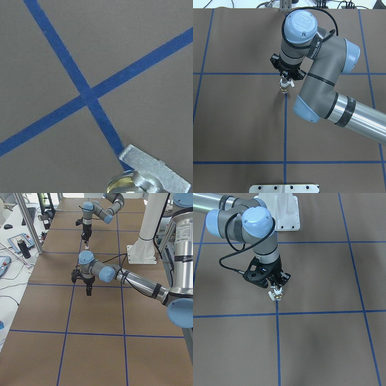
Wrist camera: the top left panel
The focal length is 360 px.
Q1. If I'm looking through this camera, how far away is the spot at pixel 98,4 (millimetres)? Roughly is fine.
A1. 286

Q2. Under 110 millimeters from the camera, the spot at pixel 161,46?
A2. no

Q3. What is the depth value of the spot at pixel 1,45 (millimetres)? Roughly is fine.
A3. 300

